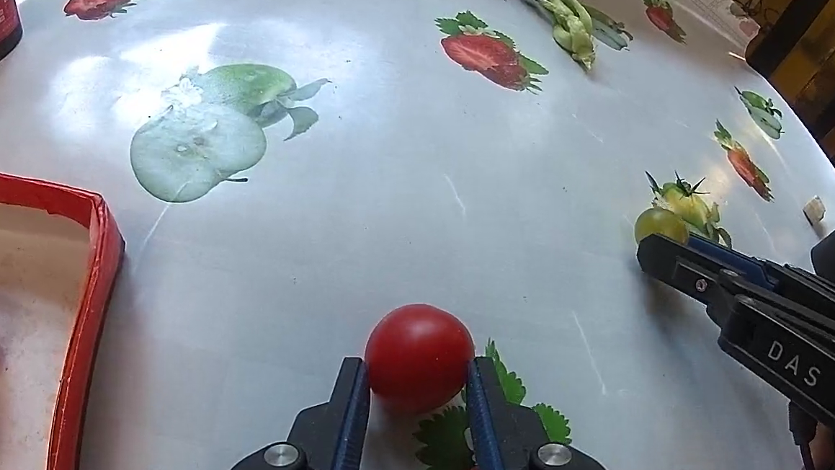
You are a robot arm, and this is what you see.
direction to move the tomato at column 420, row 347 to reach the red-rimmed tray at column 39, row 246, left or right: left
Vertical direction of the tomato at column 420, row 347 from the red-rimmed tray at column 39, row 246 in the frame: down
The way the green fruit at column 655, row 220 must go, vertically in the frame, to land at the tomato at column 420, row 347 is down.
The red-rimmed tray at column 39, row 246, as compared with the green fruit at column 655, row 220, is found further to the left in the image.
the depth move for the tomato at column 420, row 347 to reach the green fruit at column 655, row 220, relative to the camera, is farther
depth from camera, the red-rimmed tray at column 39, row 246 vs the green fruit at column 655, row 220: closer
